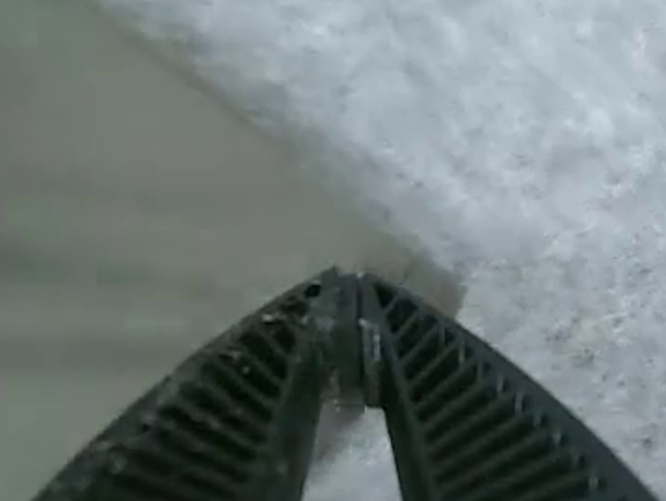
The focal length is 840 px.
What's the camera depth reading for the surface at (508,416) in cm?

10.3 cm

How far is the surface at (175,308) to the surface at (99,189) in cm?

2.6 cm

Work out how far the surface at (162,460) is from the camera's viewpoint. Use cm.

9.5 cm

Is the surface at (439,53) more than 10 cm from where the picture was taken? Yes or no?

yes

